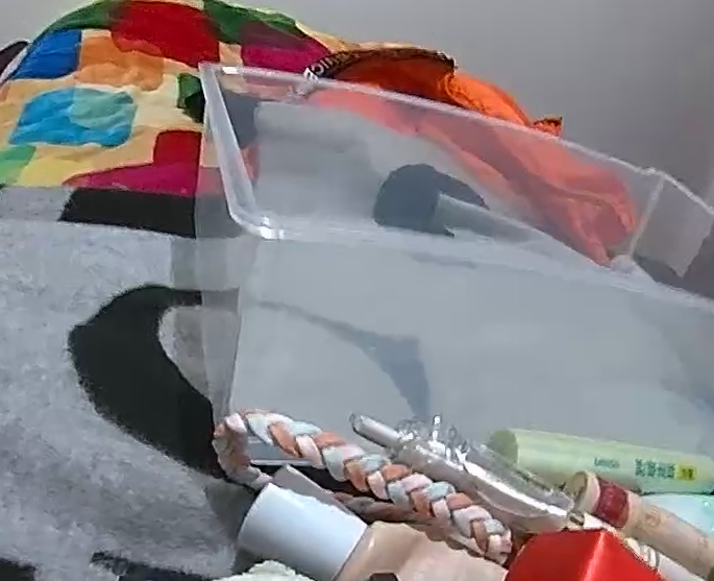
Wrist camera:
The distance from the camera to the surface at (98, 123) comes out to 62 cm.
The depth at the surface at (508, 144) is 30 cm.
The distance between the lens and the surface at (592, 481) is 16 cm.
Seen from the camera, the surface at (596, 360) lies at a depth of 17 cm.
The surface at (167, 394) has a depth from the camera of 18 cm.
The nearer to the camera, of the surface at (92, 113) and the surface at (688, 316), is the surface at (688, 316).
